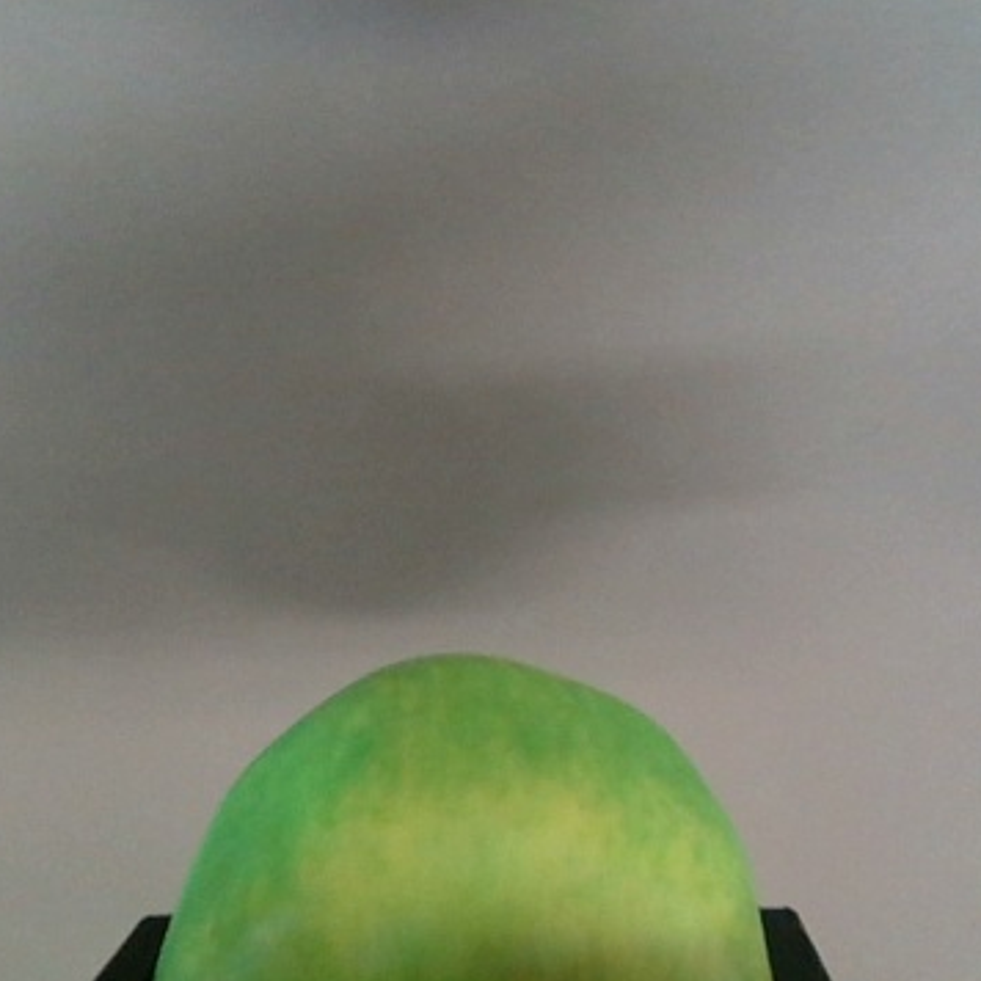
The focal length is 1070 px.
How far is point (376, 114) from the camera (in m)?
0.240
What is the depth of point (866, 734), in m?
0.351
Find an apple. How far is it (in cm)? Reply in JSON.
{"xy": [464, 976], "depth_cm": 10.5}
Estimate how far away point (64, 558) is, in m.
0.323
